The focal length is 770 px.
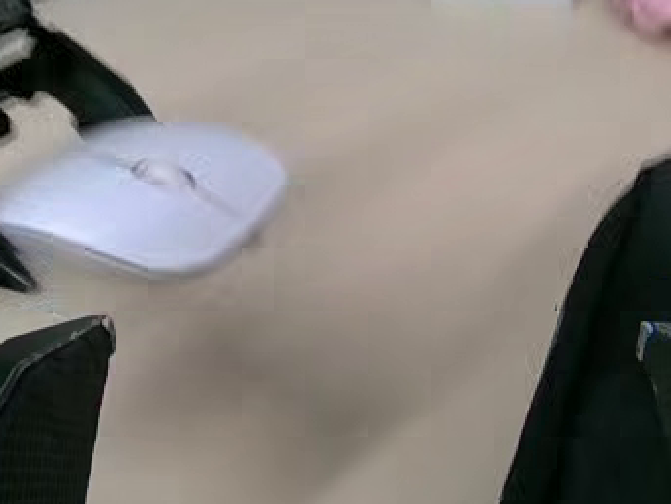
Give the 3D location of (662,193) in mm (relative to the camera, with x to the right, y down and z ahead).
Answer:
(119, -21, 288)

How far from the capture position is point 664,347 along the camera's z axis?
100 mm

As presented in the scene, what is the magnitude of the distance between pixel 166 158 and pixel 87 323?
11.3 cm

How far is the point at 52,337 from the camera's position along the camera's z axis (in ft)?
0.285

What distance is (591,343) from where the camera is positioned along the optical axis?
0.233 m

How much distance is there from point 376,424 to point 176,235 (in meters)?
0.110

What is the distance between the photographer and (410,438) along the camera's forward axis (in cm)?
25.6

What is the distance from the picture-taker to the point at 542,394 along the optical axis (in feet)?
0.720

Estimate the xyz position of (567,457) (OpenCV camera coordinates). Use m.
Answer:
(0.061, 0.054, 0.203)

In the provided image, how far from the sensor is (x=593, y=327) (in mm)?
239

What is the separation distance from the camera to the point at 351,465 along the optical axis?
24.9 cm

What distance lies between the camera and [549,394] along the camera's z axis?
0.219 m

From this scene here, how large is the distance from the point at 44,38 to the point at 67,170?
0.242 ft

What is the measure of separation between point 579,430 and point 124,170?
0.140 meters

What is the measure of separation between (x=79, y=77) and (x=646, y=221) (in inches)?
7.99

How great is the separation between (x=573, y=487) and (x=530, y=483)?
0.035 ft

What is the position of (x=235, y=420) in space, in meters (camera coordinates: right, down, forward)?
(-0.035, 0.059, 0.267)

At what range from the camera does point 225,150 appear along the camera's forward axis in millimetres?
207
